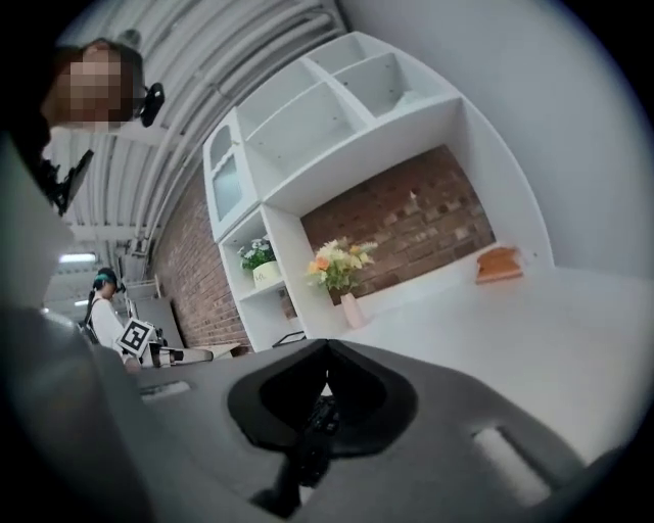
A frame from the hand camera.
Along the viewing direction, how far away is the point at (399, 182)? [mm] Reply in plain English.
Along the camera's viewing axis, the point at (399, 182) is 603 millimeters out.

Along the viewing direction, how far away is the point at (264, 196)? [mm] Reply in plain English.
Along the camera's viewing axis, the point at (264, 196) is 480 millimeters out.

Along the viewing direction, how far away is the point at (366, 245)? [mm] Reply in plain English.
Along the camera's viewing axis, the point at (366, 245) is 498 millimeters out.

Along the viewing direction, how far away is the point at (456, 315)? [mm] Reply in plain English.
Along the camera's viewing axis, the point at (456, 315) is 321 millimeters out.

